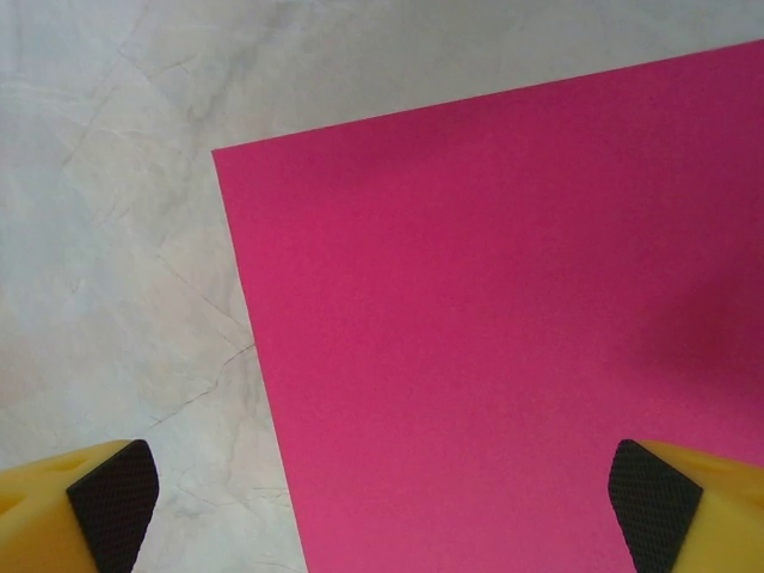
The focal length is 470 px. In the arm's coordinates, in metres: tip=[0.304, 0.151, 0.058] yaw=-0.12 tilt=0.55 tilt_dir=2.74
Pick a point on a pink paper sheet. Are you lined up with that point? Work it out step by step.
Pink paper sheet: pixel (499, 285)
Where the gripper would land: (469, 365)
Gap right in the image ≈ 0.007 m
Gap up in the image ≈ 0.025 m
Image right, in the arm's axes = (cos(yaw), sin(yaw)) = (cos(-0.12), sin(-0.12)) = (0.993, -0.120)
Image up, in the arm's axes = (-sin(yaw), cos(yaw)) = (0.120, 0.993)
Move = gap right × image right + gap up × image up = 0.007 × (0.993, -0.120) + 0.025 × (0.120, 0.993) = (0.010, 0.024) m
Target = tip + move = (0.304, 0.151) + (0.010, 0.024) = (0.314, 0.175) m
Distance to move = √(0.010² + 0.024²) = 0.026 m
Lined up (within 0.02 m)? 0.026 ≥ 0.02, so no
